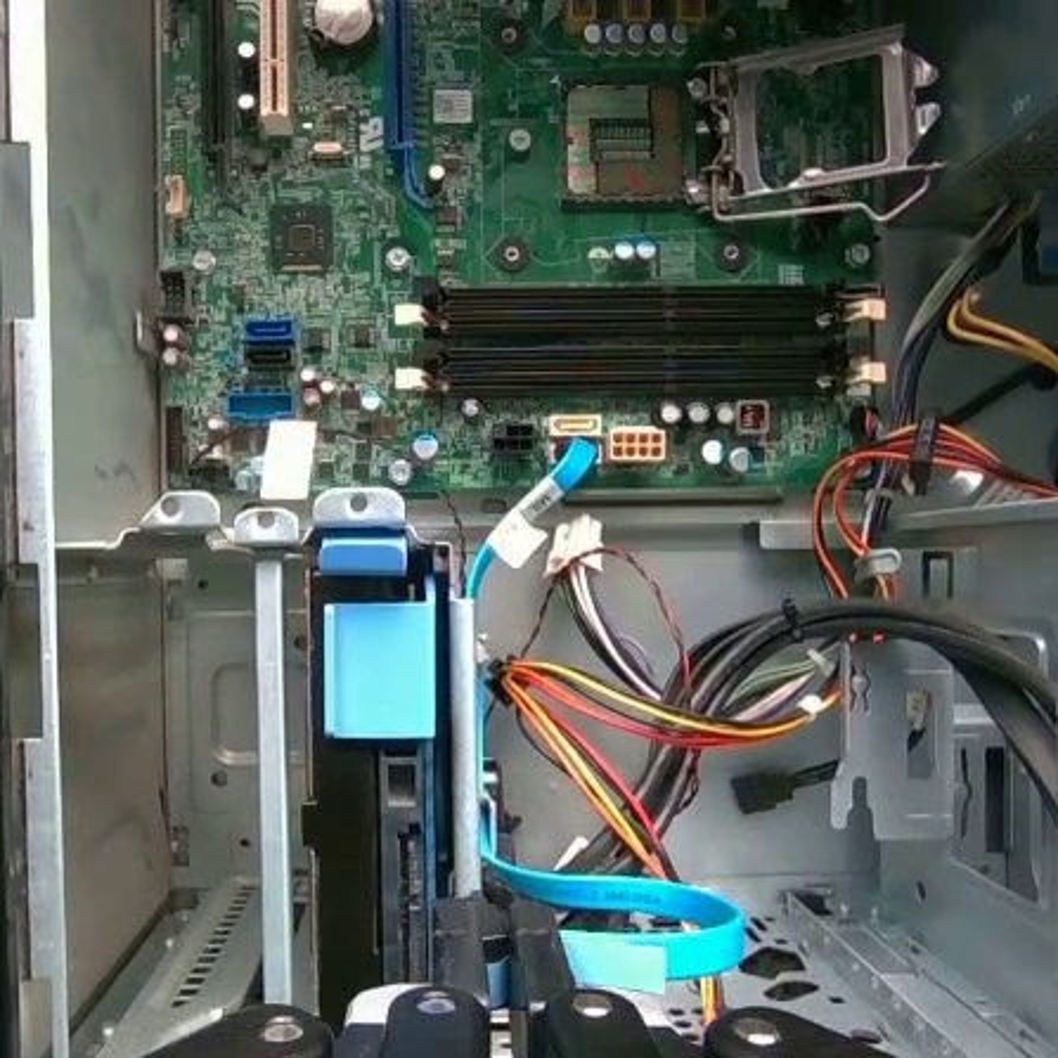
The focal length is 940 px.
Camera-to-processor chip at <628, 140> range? Estimated at 31.4 cm.
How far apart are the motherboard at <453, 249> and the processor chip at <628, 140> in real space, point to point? Best guess: 7.0 cm.
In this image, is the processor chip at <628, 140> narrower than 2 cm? Nope.
